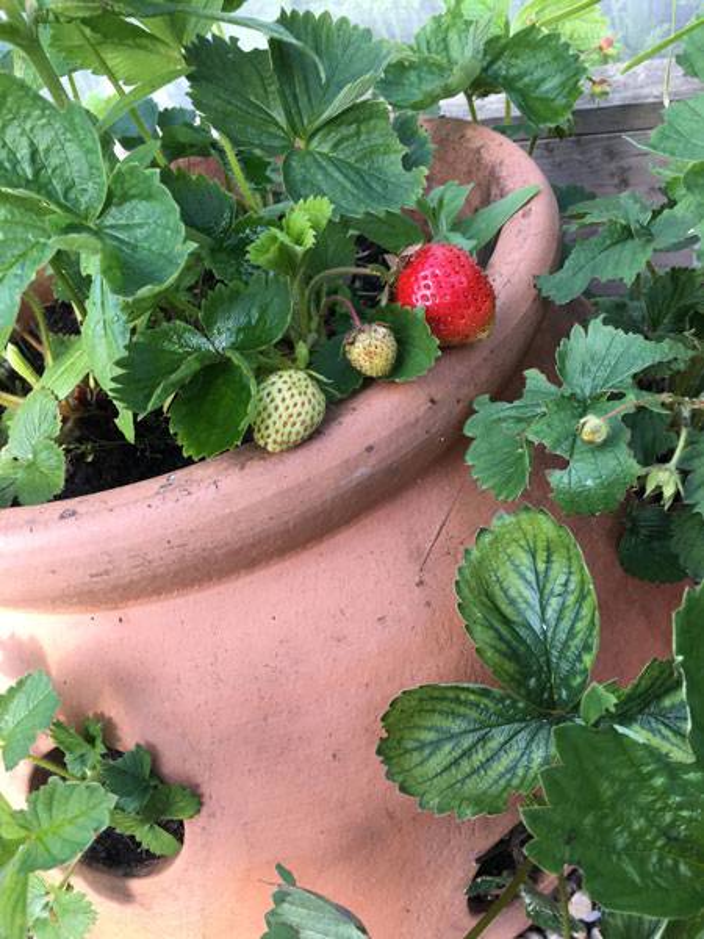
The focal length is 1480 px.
Q: How much does the green strawberry leaf seen at (531, 608) measure along its longest side? Report lengths in millimetres. Return JSON.
A: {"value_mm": 63}
Q: How long would the red ripe strawberry seen at (448, 293) be if I held it up to a ruler? Report lengths in millimetres. Return JSON.
A: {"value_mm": 36}
Q: Along the viewing direction, how far away is the red ripe strawberry seen at (448, 293)? Report lengths in millimetres. Return JSON.
A: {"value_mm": 481}
Q: Planning a pinch grasp: is the green strawberry leaf seen at (531, 608) narrower than the 20 mm finger gap? Return JSON.
A: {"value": false}
Q: the unripe green strawberry seen at (287, 410), width
Report lengths in millimetres. Return JSON.
A: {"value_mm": 22}
